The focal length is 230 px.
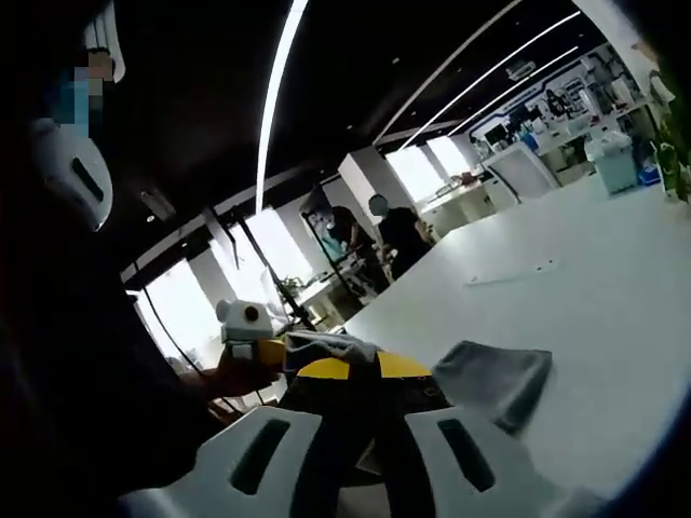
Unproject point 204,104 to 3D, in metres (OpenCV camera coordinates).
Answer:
(-1.605, -1.525, 1.605)

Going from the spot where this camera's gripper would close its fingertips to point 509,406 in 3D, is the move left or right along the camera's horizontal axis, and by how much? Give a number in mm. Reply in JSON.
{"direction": "right", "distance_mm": 167}

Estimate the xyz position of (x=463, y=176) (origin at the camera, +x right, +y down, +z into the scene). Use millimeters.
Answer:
(1850, -1294, 3566)

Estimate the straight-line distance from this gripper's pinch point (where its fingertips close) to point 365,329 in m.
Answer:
0.614

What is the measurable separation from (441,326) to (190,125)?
2881 mm

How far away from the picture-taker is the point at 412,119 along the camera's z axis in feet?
14.485

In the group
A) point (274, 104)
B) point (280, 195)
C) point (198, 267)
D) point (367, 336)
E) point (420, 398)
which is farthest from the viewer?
point (280, 195)

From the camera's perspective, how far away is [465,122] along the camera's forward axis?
5.271 m

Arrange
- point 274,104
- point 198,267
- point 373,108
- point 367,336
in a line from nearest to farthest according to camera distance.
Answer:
point 367,336 < point 274,104 < point 373,108 < point 198,267

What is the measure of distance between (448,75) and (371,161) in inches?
94.80

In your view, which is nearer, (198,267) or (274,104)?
(274,104)

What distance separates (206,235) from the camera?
385.8 centimetres

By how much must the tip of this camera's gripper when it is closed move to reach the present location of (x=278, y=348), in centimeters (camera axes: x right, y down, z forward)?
(-9.2, 4.3, 7.7)

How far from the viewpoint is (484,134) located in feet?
14.950

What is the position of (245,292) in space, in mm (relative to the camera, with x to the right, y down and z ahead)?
(-2175, 830, 3974)

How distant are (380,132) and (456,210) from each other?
2.411 metres

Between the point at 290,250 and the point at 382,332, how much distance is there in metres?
4.177

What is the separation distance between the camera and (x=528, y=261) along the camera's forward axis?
1.449ft

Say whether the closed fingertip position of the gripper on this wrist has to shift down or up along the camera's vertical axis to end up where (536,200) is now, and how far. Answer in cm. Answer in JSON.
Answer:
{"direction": "up", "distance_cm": 26.8}

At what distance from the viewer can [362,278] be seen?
8.180 ft

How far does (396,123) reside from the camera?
434.5 cm

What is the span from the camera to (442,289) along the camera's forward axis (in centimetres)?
64.0

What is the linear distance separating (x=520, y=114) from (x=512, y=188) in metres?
4.774

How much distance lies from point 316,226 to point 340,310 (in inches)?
49.30

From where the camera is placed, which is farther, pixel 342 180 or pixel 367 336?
pixel 342 180

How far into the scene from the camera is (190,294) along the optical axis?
3497 mm

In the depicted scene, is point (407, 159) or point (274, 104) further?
point (407, 159)
